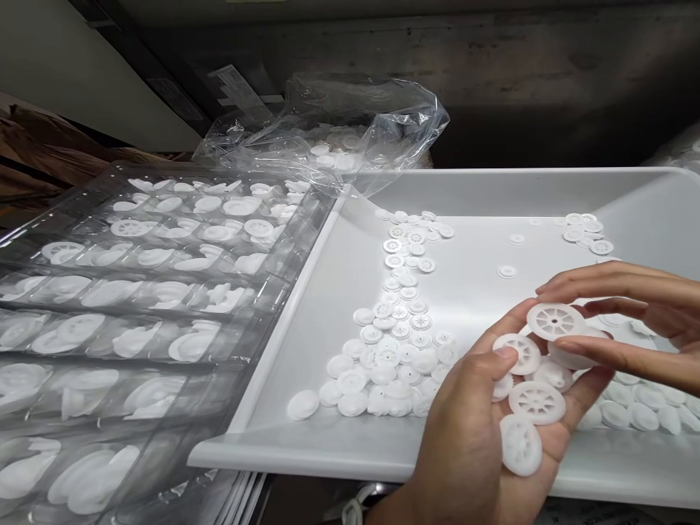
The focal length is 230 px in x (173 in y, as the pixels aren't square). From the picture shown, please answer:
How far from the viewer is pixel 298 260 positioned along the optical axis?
11.48 inches

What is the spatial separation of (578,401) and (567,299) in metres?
0.073

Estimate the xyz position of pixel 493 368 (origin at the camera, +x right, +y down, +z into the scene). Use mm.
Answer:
(67, 68, 98)

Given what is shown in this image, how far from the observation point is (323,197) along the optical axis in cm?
34.9

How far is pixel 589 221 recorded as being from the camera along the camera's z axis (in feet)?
0.931

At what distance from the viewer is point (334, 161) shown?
35.4 centimetres

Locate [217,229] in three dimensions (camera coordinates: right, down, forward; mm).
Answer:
(-137, -48, 308)

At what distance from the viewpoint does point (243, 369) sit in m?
0.225

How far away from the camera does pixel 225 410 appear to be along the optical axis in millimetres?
208

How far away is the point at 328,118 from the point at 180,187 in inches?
9.22

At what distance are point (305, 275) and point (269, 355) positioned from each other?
10.2 cm

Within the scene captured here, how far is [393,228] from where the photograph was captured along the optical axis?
1.238 feet

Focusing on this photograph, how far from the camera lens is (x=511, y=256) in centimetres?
29.2

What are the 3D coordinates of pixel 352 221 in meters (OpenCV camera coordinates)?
(0.007, -0.080, 0.349)

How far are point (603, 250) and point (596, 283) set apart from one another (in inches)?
11.60

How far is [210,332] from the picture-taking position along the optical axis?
23.4 centimetres
